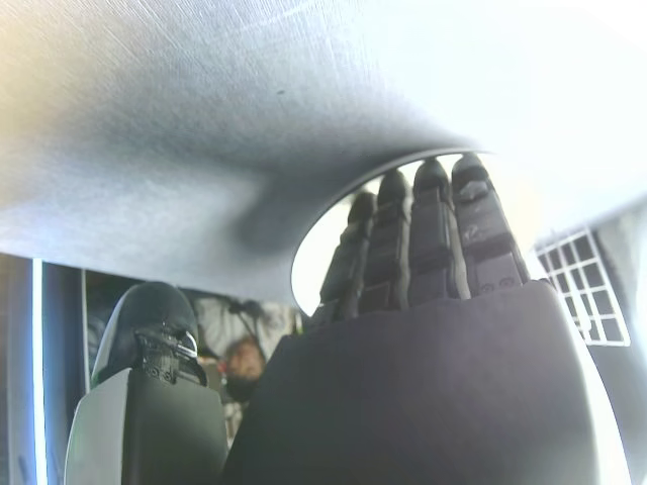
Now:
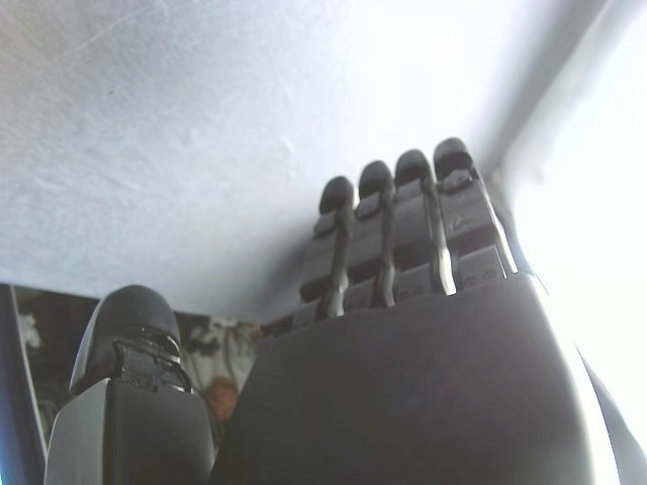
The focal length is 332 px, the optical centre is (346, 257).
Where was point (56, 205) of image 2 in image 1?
[160, 208]
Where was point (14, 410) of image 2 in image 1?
[70, 363]
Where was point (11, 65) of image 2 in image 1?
[152, 32]
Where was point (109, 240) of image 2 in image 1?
[206, 243]
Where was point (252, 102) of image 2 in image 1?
[444, 123]
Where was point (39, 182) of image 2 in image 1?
[148, 184]
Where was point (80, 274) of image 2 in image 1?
[164, 266]
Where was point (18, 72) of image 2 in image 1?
[160, 44]
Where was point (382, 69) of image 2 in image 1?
[624, 102]
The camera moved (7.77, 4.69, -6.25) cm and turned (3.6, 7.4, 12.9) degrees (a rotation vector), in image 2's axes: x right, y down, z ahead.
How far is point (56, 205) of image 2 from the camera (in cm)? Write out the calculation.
Same point in image 1: (160, 208)
Lens distortion: small
With the camera's turn undone = (160, 208) rotated by (-3.6, -7.4, -12.9) degrees = (95, 277)
Parallax in y = 277 - 205 = 72 px
Pixels from centre = 277 - 257 = 20 px
Depth = (focal length * move down - pixels from centre * move ahead) / parallax = (332 * 4.69 - 20 * (-6.25)) / 72 = (1557.08 - (-125)) / 72 = 1682.08 / 72 = 23.4 cm
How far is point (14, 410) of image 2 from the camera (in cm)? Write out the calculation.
Same point in image 1: (70, 363)
Lens distortion: too large to triangulate
Depth by eye ≈ 46.4 cm
